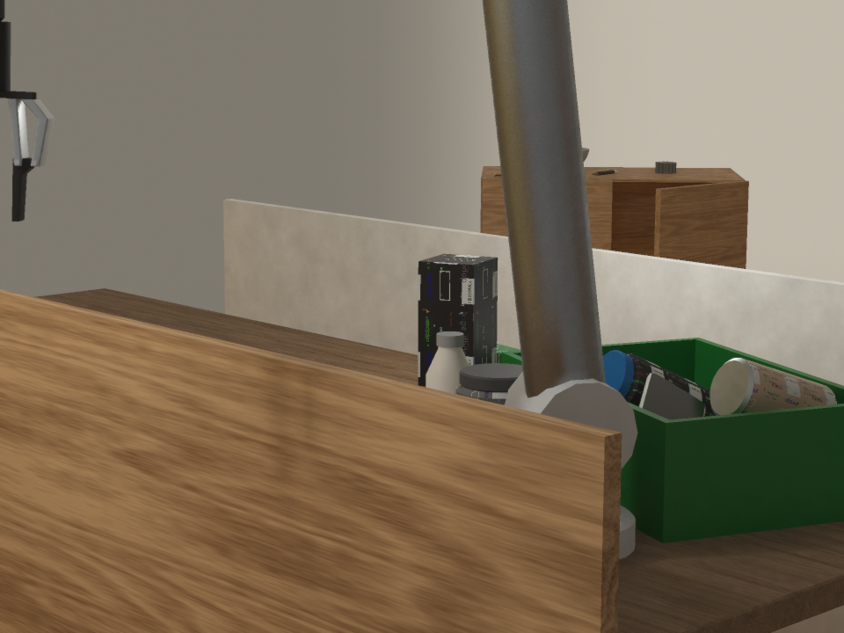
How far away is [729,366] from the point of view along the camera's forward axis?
1870 millimetres

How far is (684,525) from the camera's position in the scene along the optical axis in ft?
5.857

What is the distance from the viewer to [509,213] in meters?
1.686

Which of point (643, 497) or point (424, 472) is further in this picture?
point (643, 497)

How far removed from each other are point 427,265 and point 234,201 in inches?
53.90

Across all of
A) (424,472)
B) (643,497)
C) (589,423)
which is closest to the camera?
(424,472)

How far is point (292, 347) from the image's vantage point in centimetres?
276.3

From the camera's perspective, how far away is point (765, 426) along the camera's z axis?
1.802 metres

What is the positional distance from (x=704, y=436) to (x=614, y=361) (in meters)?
0.289

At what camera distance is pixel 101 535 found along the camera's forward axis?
1970 millimetres

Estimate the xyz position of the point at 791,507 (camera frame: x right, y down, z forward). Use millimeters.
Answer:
(369, 191, 1830)

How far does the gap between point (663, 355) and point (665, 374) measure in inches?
4.61

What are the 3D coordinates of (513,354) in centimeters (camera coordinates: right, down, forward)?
(10.5, 4.4, 209.1)

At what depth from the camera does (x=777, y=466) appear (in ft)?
5.956

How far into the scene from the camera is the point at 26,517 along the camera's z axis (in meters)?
2.085

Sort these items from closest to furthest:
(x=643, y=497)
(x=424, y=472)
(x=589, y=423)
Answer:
(x=424, y=472) → (x=589, y=423) → (x=643, y=497)

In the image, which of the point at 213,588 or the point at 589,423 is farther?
the point at 213,588

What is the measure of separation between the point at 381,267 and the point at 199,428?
137.9 cm

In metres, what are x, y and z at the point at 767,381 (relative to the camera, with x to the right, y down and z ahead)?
(0.348, 0.066, 1.847)

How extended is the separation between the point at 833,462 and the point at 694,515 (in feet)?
0.536

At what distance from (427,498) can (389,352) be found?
3.800ft

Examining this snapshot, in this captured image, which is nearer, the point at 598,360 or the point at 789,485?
the point at 598,360

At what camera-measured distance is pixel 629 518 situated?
174.0 cm
